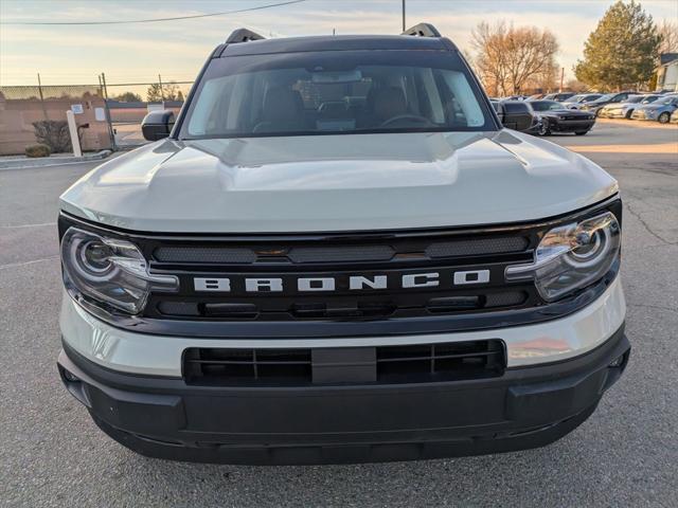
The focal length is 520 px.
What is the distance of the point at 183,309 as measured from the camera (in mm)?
1594

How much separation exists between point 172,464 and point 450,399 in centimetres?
135

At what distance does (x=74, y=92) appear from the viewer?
18531 millimetres

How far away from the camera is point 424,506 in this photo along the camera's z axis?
2.02 metres

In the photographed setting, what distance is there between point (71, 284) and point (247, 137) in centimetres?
121

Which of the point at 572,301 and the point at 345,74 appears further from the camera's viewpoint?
the point at 345,74

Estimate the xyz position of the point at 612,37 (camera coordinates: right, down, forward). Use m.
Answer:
(32.61, -25.80, 62.50)

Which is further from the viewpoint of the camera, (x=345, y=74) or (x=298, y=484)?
(x=345, y=74)

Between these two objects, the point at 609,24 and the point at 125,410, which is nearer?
the point at 125,410

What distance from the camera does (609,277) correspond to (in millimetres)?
1721

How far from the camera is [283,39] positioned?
3.37 m

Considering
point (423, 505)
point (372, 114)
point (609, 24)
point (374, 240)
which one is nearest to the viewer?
point (374, 240)

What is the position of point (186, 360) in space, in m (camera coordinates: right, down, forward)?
(-0.45, 0.32, 1.57)

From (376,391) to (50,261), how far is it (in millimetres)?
4992

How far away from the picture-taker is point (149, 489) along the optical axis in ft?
7.00

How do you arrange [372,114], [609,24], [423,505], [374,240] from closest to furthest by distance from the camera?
[374,240]
[423,505]
[372,114]
[609,24]

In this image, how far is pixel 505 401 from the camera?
5.14ft

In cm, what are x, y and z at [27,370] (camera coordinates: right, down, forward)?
(-187, 70, 314)

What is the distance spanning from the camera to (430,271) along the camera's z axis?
5.01 ft

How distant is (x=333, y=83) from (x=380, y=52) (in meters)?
0.40

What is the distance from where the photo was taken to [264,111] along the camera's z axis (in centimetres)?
290

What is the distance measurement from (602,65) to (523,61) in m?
10.2

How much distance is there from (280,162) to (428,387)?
970mm
